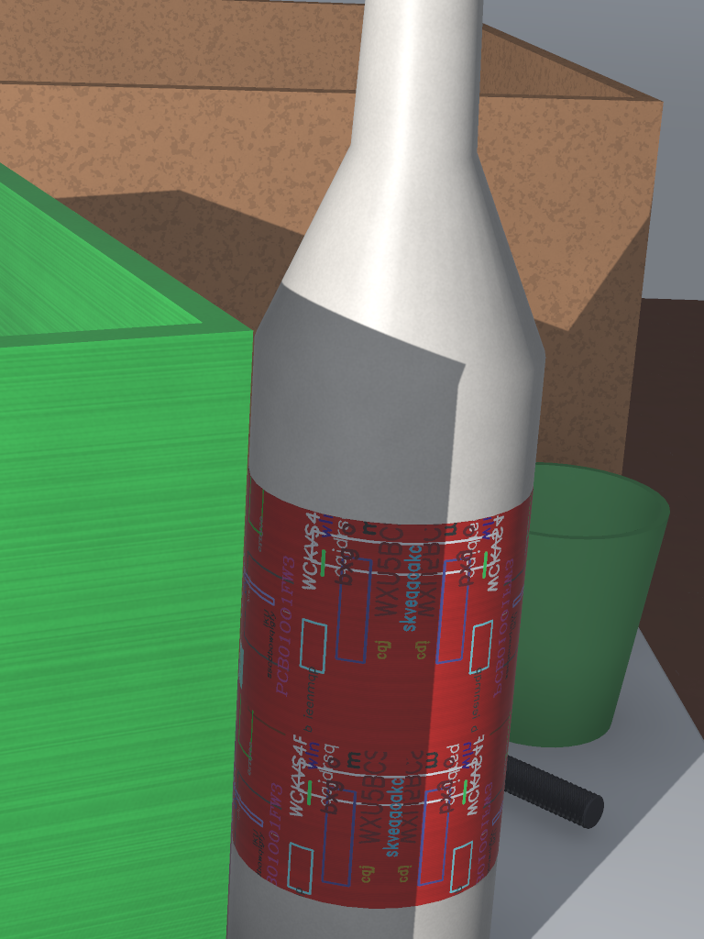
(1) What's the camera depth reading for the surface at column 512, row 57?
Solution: 86.4 cm from the camera.
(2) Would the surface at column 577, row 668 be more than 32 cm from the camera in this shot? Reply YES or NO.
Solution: YES
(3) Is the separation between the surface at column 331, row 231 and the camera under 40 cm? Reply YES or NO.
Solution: NO
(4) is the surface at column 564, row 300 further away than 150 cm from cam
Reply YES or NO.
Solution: NO
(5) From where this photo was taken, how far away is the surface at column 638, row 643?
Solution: The depth is 79.6 cm.
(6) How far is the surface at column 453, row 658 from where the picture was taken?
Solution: It's about 50.1 cm away.
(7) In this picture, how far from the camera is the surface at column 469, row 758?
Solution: It's roughly 51.6 cm from the lens.
